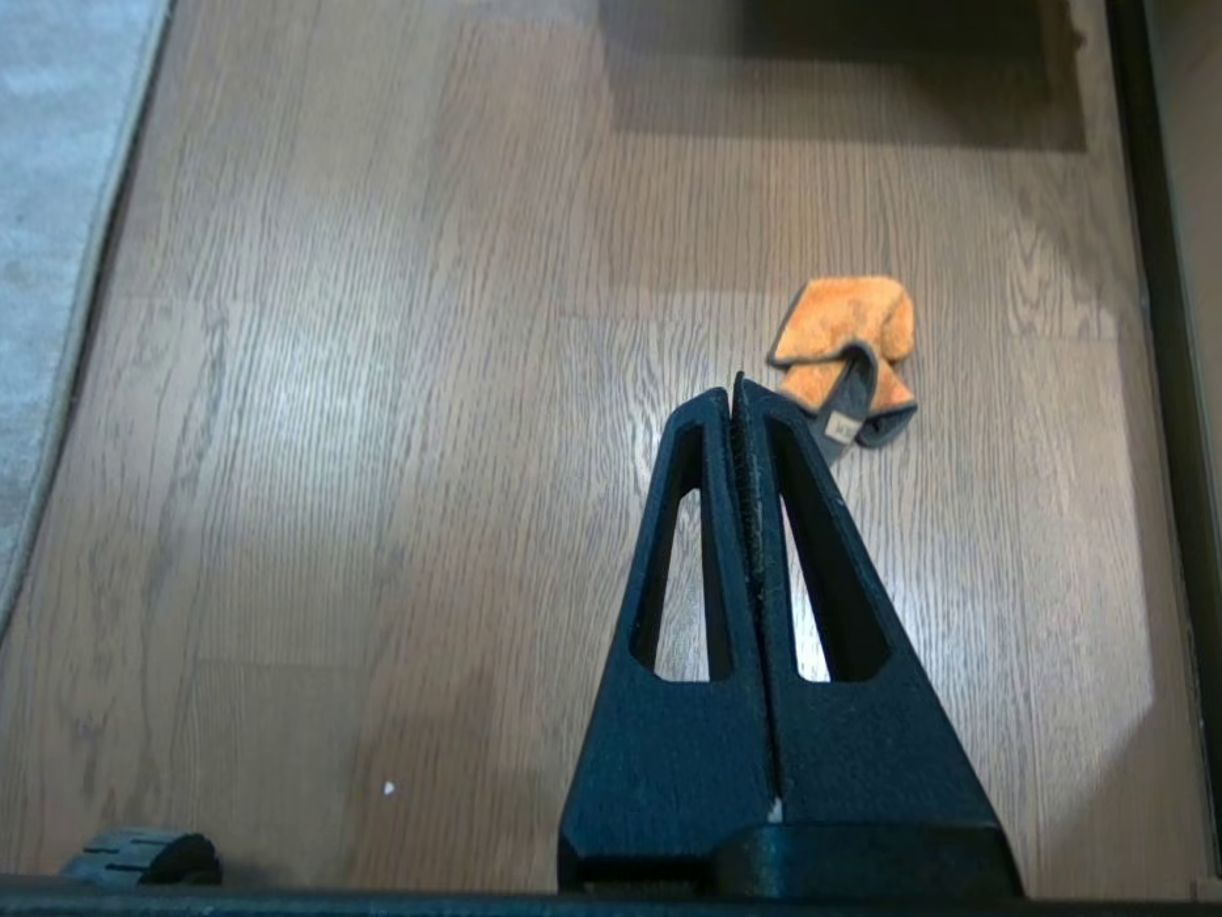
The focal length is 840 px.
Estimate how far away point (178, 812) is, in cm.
60.0
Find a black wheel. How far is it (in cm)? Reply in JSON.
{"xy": [134, 856], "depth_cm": 50.3}
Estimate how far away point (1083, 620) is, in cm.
65.1
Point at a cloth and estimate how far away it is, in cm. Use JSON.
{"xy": [845, 336], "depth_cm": 67.4}
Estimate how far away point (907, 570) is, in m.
0.66
